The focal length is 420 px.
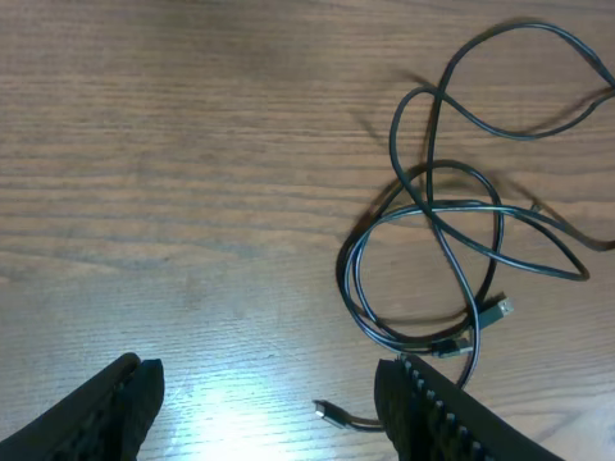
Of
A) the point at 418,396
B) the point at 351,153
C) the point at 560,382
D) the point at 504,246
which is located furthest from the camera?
the point at 560,382

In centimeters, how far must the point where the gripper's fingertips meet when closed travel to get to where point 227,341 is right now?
23.3

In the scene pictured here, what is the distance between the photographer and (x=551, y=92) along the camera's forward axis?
39.4cm

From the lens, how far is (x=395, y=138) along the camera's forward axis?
1.141ft

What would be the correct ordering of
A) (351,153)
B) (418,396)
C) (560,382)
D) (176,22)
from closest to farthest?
1. (418,396)
2. (176,22)
3. (351,153)
4. (560,382)

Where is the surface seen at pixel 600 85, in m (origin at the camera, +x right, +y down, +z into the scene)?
(0.272, -0.136, 0.411)

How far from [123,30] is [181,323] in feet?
0.711

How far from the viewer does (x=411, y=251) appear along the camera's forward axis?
360 mm

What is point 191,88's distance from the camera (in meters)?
0.300

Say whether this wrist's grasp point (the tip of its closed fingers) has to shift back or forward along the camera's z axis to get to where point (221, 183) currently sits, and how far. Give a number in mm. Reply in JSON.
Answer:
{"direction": "forward", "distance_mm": 215}

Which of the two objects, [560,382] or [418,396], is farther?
[560,382]

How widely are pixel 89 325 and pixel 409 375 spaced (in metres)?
0.273

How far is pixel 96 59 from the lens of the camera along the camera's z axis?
280mm

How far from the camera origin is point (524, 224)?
392 millimetres

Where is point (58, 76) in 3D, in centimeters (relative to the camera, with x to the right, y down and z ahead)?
(-17.3, -10.7, 27.3)

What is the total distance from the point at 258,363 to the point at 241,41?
247 mm

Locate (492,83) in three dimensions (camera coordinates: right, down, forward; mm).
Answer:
(160, -128, 376)

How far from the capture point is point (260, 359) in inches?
12.80

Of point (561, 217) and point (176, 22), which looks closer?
point (176, 22)

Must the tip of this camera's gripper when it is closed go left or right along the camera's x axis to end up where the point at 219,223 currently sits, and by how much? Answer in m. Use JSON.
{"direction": "left", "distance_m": 0.057}

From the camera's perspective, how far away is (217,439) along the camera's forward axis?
31.7 centimetres

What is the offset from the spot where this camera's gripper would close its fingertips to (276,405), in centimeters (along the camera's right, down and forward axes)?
(-1.6, 10.6, 23.6)

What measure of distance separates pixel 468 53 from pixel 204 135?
0.237 m

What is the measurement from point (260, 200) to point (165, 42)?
5.27 inches

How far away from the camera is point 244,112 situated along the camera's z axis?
313mm

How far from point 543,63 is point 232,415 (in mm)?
406

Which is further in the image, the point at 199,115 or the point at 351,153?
the point at 351,153
